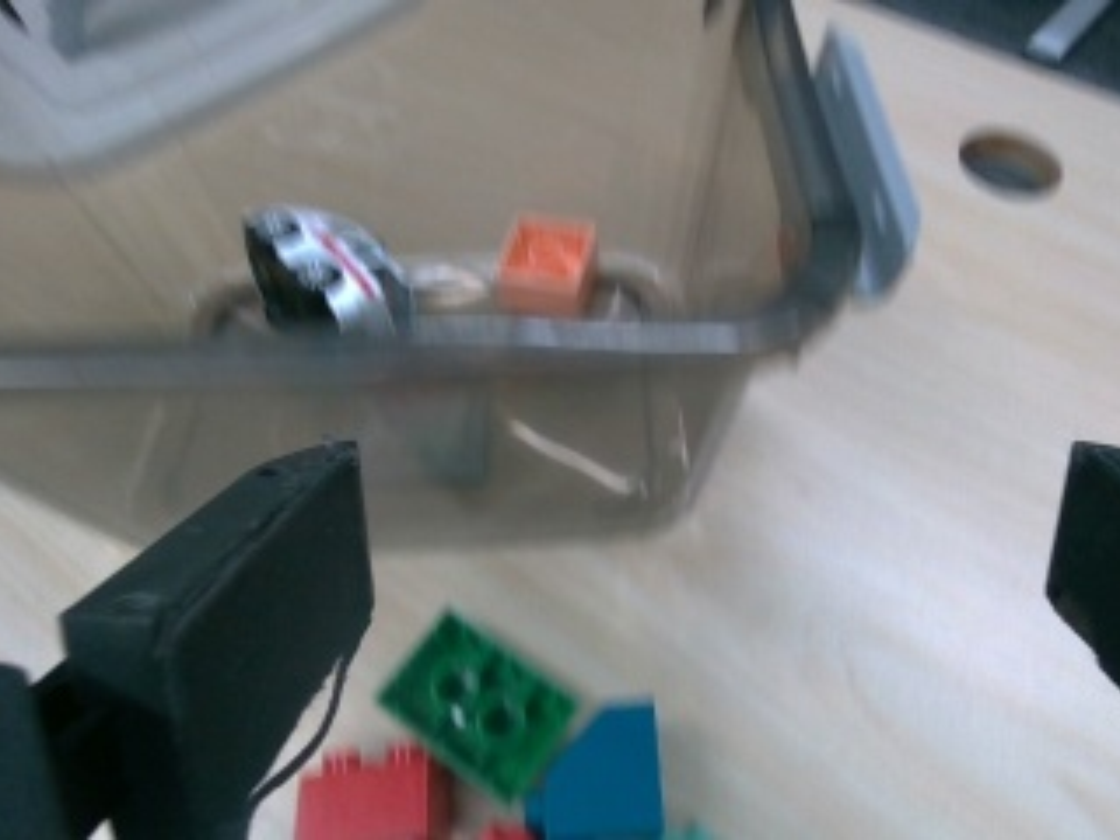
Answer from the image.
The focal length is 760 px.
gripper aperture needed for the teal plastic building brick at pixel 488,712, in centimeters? around 3 centimeters
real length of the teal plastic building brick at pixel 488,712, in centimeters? around 5 centimeters
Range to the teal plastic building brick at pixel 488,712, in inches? around 8 inches
